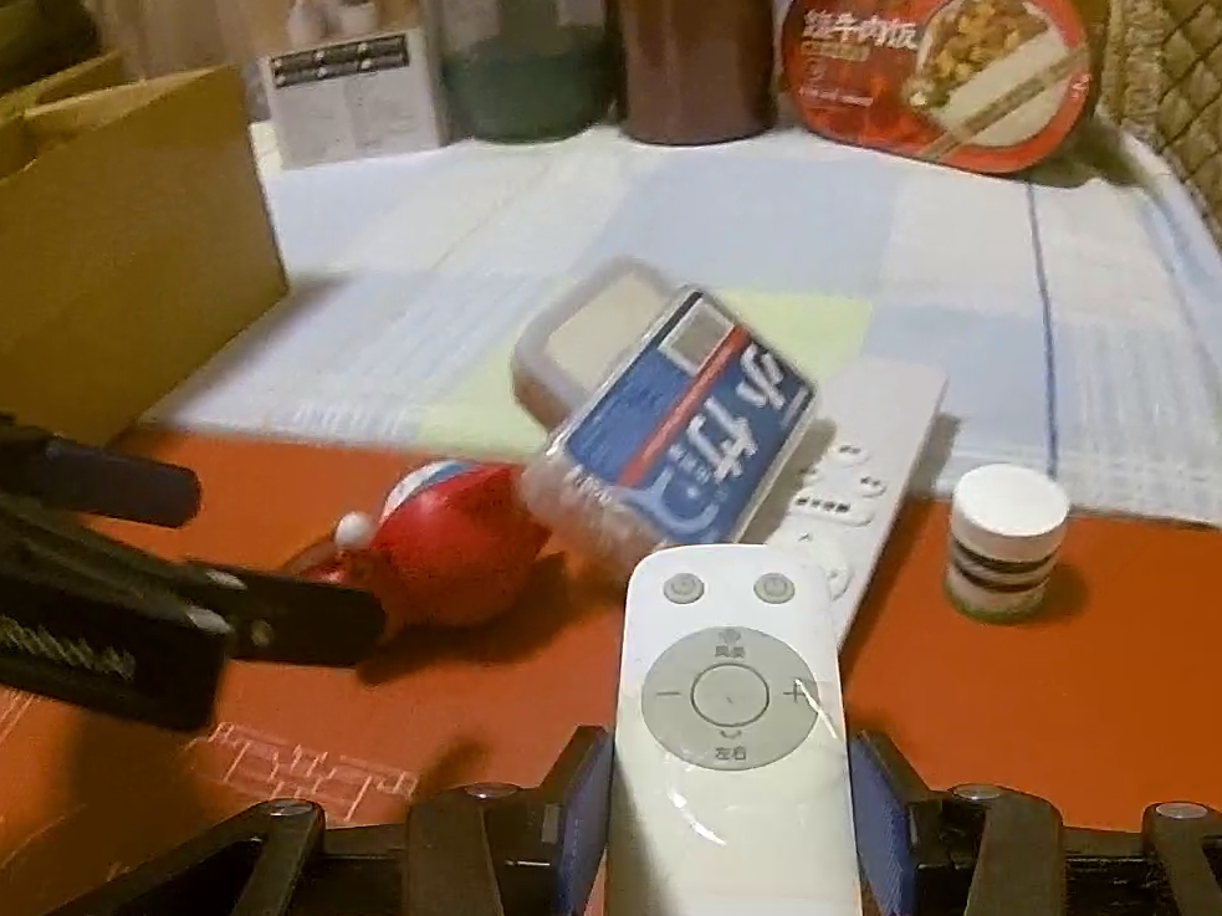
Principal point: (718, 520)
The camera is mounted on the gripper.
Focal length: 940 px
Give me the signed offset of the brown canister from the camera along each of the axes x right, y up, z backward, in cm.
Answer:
(-2.6, 32.5, -51.3)
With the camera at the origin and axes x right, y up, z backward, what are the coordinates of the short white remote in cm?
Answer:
(0.0, -3.4, -13.9)
